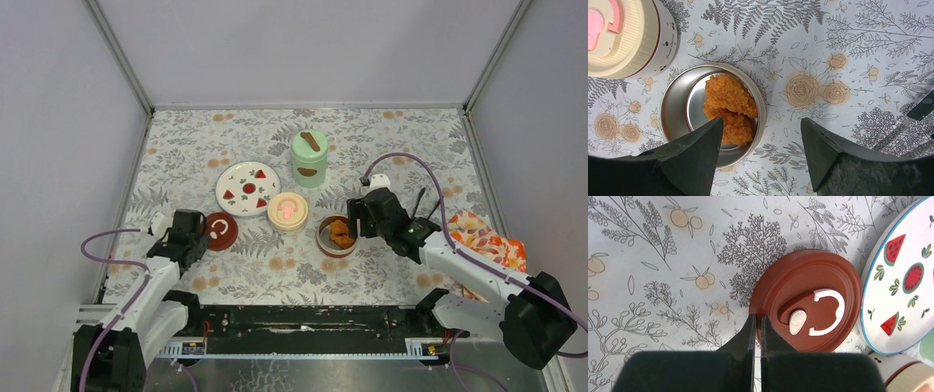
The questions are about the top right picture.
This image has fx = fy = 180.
the open steel bowl at (671, 118) horizontal offset from tool tip: 10.4 centimeters to the left.
depth to the open steel bowl at (671, 118): 20.3 centimeters.
